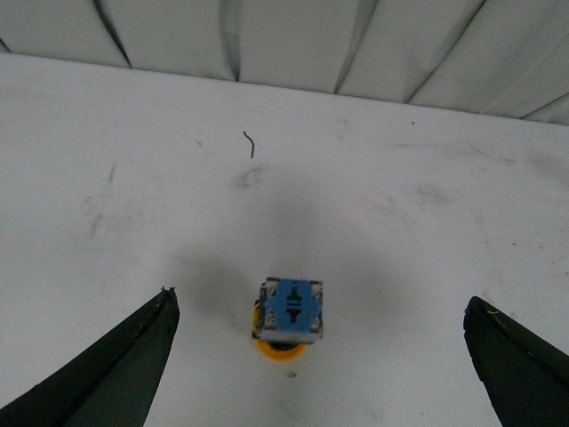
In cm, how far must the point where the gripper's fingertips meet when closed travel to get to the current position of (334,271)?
18.6

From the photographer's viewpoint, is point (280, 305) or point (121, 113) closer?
point (280, 305)

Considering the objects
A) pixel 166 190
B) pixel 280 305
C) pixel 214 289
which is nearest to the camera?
pixel 280 305

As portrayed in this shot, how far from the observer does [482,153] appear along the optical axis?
1.254 ft

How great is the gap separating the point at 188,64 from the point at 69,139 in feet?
0.450

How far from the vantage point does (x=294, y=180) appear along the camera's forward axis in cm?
32.9

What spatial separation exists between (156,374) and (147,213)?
22.3 centimetres

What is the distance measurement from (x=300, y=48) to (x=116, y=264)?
253 millimetres

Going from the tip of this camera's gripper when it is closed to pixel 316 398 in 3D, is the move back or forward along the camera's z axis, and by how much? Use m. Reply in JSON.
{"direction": "forward", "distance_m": 0.132}

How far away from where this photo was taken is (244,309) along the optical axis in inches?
10.18

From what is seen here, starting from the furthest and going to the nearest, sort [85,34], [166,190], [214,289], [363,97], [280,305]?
[363,97]
[85,34]
[166,190]
[214,289]
[280,305]

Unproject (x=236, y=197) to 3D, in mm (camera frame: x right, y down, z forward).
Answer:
(-43, -18, 310)

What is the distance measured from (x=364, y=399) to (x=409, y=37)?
0.304 m

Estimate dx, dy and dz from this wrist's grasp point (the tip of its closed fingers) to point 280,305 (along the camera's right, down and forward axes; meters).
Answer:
(-0.011, 0.026, 0.092)

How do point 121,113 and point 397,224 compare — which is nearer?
point 397,224

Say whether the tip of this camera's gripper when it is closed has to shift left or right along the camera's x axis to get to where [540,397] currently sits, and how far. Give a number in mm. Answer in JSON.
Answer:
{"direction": "right", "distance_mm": 45}

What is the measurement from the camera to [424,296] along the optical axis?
28.3 centimetres

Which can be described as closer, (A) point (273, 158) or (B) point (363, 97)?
(A) point (273, 158)

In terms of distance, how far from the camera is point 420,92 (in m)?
0.384

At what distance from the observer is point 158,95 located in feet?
1.196

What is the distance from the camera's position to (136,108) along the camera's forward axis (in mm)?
351

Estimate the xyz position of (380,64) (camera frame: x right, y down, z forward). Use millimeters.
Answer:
(96, -153, 352)

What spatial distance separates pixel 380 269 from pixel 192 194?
0.171m

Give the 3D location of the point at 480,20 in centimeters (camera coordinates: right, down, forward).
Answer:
(16.6, -16.7, 29.7)

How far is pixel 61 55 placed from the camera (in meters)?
0.364

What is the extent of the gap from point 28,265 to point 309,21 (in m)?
0.300

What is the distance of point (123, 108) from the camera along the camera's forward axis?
1.145 ft
